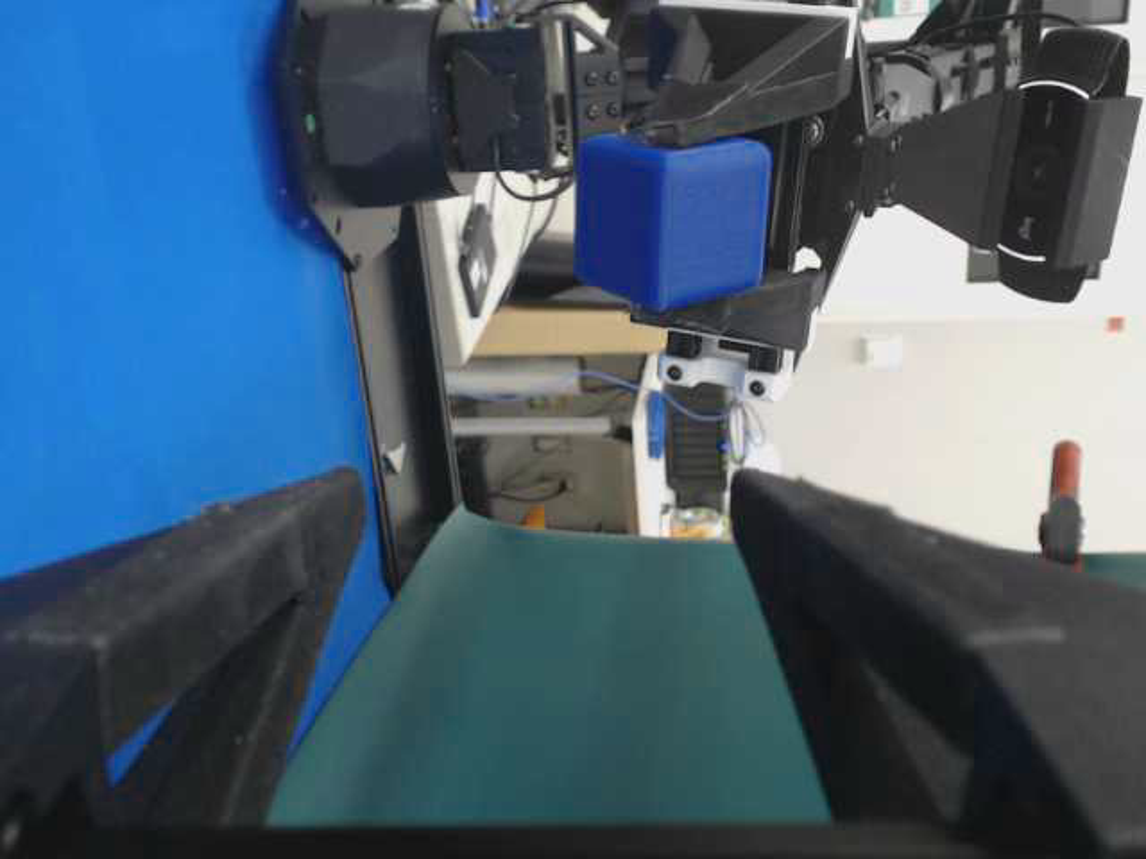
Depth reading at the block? 30.1 cm or so.
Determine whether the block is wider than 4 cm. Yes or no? Yes.
